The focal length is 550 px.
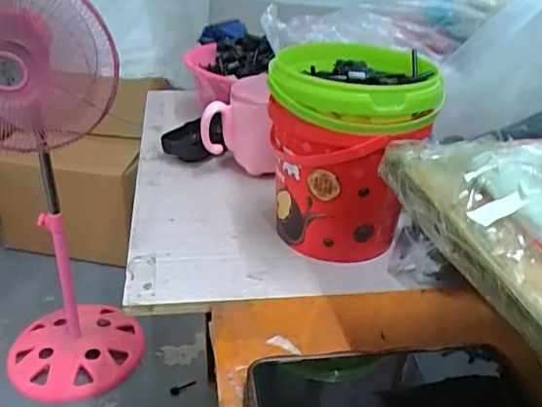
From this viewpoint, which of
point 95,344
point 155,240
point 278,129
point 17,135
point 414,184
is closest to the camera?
point 414,184

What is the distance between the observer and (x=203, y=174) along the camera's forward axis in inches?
23.03

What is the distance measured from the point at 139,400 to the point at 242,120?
87.5cm

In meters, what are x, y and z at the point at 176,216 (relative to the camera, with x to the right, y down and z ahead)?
(-0.087, 0.012, 0.510)

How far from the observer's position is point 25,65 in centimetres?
88.7

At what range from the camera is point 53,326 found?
133.5cm

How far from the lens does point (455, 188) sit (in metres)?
0.282

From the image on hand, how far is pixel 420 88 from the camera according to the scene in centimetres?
38.8

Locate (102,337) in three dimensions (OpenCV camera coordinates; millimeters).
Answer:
(-399, 317, 1305)

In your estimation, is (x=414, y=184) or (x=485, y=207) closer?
(x=485, y=207)

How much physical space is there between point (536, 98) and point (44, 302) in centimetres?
130.0

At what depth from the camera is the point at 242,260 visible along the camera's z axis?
0.461 metres

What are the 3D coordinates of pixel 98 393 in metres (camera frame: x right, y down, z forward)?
(-0.382, 0.421, 1.221)

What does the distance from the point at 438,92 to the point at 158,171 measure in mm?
301

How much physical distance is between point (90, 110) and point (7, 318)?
0.721 meters

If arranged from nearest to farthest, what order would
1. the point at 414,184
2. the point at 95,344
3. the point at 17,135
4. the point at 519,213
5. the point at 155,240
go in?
the point at 519,213
the point at 414,184
the point at 155,240
the point at 17,135
the point at 95,344

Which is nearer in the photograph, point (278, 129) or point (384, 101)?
point (384, 101)

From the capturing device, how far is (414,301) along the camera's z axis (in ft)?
1.349

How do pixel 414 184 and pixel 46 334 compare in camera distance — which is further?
pixel 46 334

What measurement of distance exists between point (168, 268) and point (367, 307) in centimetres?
16.2

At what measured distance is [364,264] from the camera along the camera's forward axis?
0.460m

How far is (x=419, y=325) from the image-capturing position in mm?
386

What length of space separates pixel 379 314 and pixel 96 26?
705 mm
